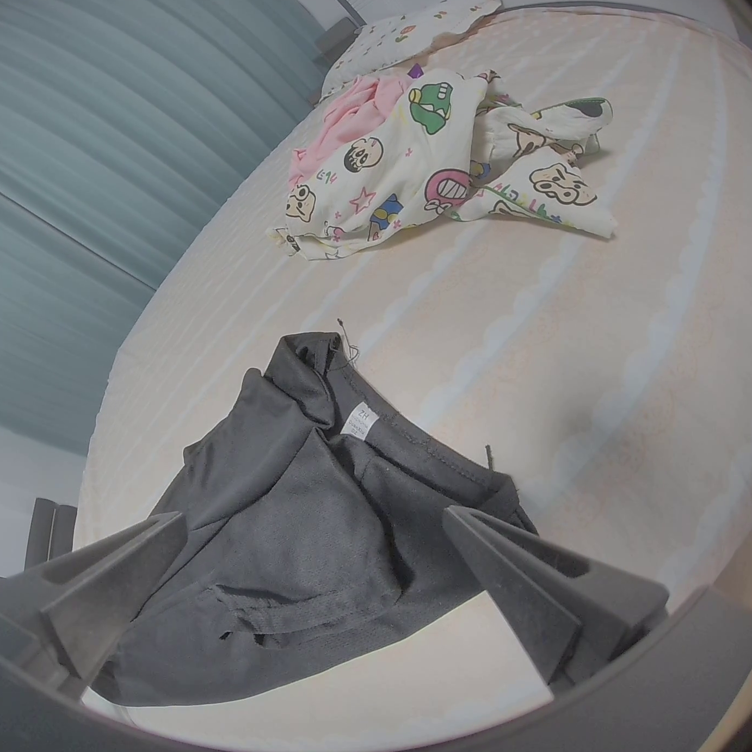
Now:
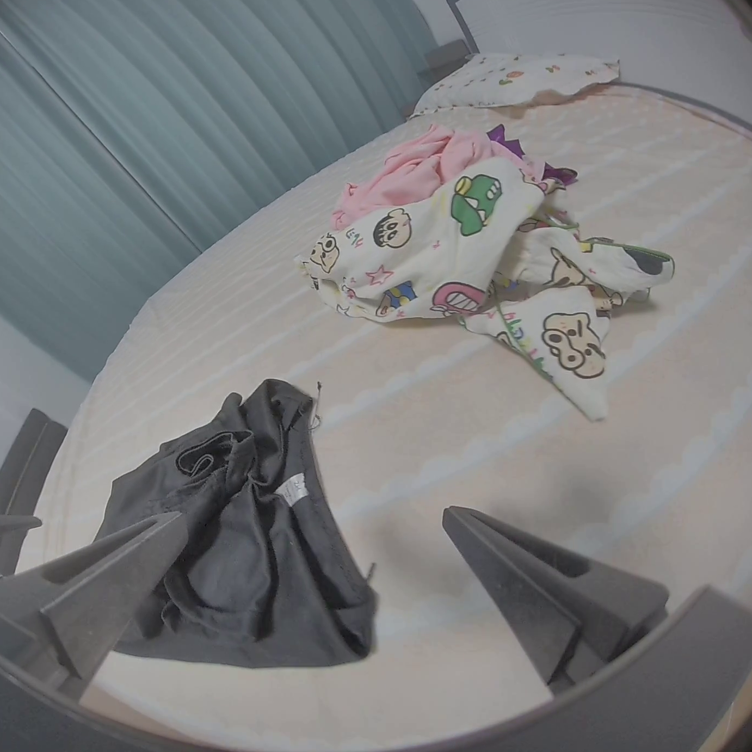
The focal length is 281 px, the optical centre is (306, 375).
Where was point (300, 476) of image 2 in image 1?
[361, 406]
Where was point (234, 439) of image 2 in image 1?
[272, 401]
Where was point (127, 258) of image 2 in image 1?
[86, 317]
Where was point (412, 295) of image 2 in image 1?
[399, 208]
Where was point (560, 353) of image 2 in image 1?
[556, 194]
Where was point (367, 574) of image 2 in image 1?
[486, 461]
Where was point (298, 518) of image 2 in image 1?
[378, 447]
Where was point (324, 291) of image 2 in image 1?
[306, 248]
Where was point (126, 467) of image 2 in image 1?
[154, 499]
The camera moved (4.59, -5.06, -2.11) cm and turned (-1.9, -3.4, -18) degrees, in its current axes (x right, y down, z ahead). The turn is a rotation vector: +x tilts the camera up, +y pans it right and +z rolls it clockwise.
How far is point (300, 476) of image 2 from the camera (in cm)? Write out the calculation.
Same point in image 1: (361, 406)
Lens distortion: small
Without the rotation = (361, 406) rotated by (1.9, 3.4, 18) degrees = (367, 415)
Shift in x = 367 - 300 = 67 px
Pixels from centre = 367 - 306 = 61 px
Depth = (focal length * move right - pixels from centre * move ahead) / shift = (281 * 4.59 - 61 * (-2.11)) / 67 = (1289.79 - (-128.71)) / 67 = 1418.5 / 67 = 21.2 cm
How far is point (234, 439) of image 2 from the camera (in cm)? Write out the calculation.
Same point in image 1: (272, 401)
Lens distortion: small
Without the rotation = (272, 401) rotated by (1.9, 3.4, 18) degrees = (284, 383)
Shift in y = 383 - 439 = -56 px
Pixels from centre = 383 - 375 = 8 px
Depth = (focal length * move down - pixels from centre * move ahead) / shift = (281 * (-5.06) - 8 * (-2.11)) / (-56) = (-1421.86 - (-16.88)) / (-56) = -1404.98 / (-56) = 25.1 cm
